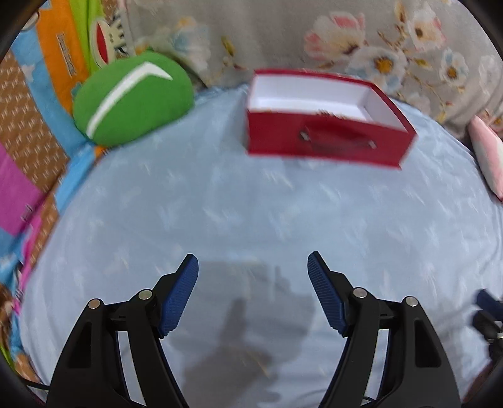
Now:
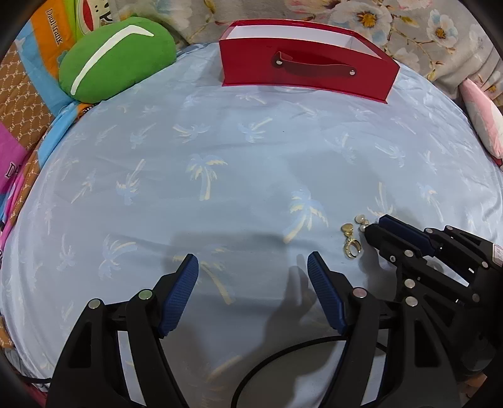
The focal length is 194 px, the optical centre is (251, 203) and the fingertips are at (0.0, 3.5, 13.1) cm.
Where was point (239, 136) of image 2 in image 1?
[270, 230]
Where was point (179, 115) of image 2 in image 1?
[208, 192]
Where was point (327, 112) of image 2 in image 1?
[347, 192]
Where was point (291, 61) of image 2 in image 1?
[317, 137]
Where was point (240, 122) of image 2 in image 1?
[269, 211]
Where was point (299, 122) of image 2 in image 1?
[322, 211]
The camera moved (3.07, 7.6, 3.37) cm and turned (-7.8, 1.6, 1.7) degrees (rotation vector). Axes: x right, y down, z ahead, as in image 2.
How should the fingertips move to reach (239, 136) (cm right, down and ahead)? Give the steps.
In image 1: (270, 230)
Lens distortion: small
Corrected for the turn = (270, 230) rotated by (7.8, -1.6, -1.7) degrees = (265, 203)
Shift in y = 203 - 136 = 67 px
Pixels from centre = 203 - 203 = 0 px
Depth = (focal length * move down - pixels from centre * move ahead) / shift = (194 * 7.6 - 0 * 3.37) / 67 = (1474.4 - 0) / 67 = 1474.4 / 67 = 22.0 cm
Right of the camera: about -1.4 cm
Down from the camera: about -7.9 cm
Offset = (right, down, depth) - fingertips = (-1.4, -7.9, 22.0) - (0.0, 3.5, 13.1) = (-1.4, -11.4, 8.9) cm
Between the fingers? no
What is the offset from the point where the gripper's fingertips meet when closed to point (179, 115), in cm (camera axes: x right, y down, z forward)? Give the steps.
In image 1: (208, 192)
Lens distortion: too large to triangulate
Depth by eye: about 24.6 cm
Right of the camera: about -10.4 cm
Down from the camera: about -12.8 cm
Offset = (right, down, depth) - fingertips = (-10.4, -12.8, 24.6) - (0.0, 3.5, 13.1) = (-10.4, -16.3, 11.5) cm
Between the fingers? no
